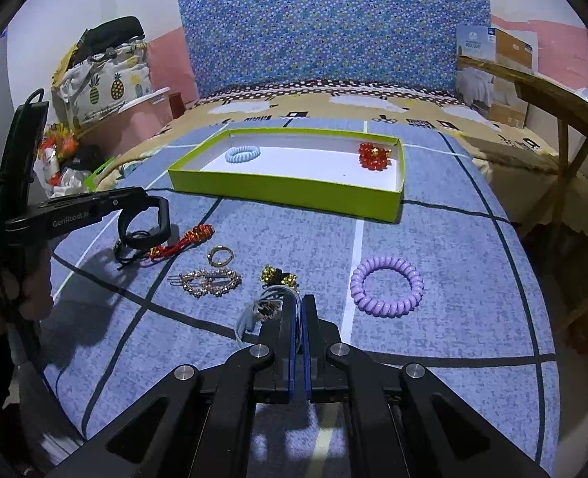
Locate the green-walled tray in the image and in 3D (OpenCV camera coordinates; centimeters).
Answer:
[282, 188], at (-1.1, -4.8, 22.9)

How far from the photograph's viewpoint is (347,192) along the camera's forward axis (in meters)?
0.206

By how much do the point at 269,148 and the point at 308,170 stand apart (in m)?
0.107

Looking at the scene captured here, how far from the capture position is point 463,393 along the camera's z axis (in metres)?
0.095

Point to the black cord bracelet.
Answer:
[143, 229]

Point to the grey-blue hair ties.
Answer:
[258,306]

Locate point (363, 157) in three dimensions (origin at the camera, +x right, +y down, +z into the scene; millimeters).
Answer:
(90, -105, 290)

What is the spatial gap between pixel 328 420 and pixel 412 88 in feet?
5.169

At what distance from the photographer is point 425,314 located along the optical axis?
141mm

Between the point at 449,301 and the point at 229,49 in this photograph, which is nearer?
the point at 449,301

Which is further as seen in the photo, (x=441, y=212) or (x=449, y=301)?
(x=441, y=212)

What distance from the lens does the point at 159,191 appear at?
30.3 centimetres

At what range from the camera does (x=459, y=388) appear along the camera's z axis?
98mm

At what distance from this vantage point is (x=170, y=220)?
249 mm

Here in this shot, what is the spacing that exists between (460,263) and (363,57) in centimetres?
142.1

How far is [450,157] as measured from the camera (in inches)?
12.02

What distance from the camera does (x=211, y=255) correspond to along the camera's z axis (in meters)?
0.200

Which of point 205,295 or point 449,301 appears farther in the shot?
point 205,295

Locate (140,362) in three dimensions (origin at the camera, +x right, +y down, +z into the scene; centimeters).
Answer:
(-10.8, 8.6, 12.8)

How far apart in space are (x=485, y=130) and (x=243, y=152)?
0.918m
